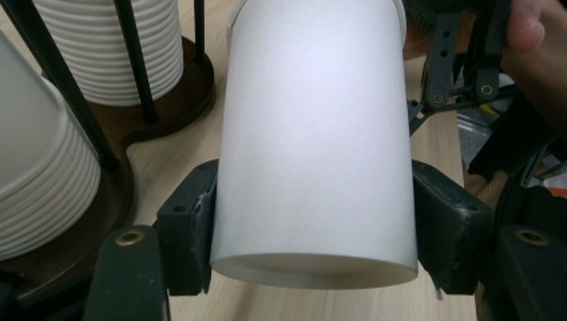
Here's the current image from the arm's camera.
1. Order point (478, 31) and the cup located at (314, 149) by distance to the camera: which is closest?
Checking point (478, 31) against the cup located at (314, 149), the one with less depth is the cup located at (314, 149).
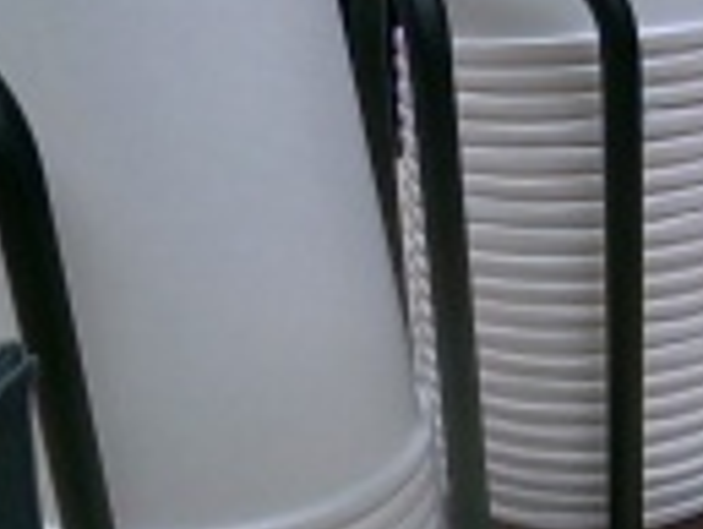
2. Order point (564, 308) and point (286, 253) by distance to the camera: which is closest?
Checking point (564, 308) against point (286, 253), the one with less depth is point (286, 253).
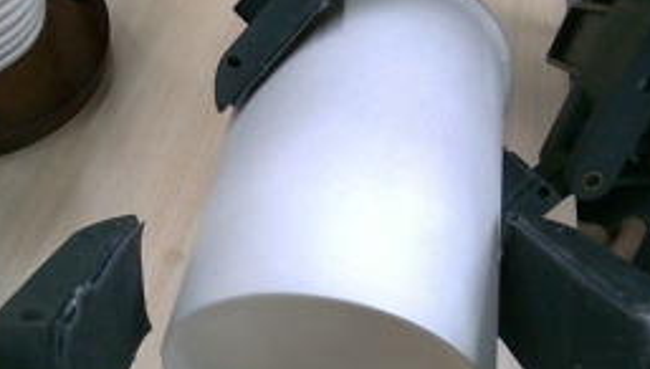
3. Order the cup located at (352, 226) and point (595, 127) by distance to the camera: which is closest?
Checking the cup located at (352, 226) against point (595, 127), the one with less depth is the cup located at (352, 226).
